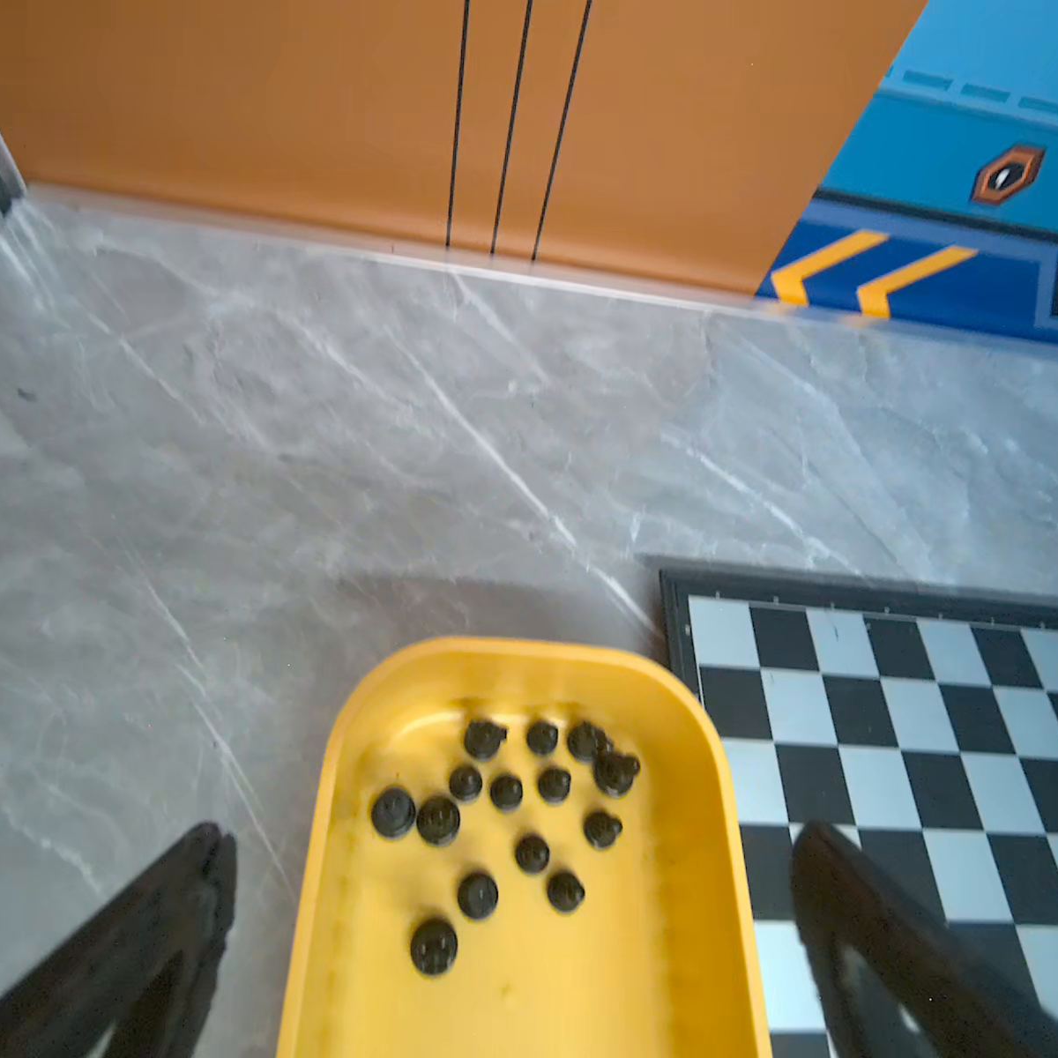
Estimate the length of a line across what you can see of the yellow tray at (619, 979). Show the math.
True size ≈ 16.2 cm
Opposite edges: (309, 848), (740, 848)
Size in pixels = 740 - 309 = 431 px
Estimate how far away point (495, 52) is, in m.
0.381
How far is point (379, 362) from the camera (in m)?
0.405
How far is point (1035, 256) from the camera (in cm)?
50.5
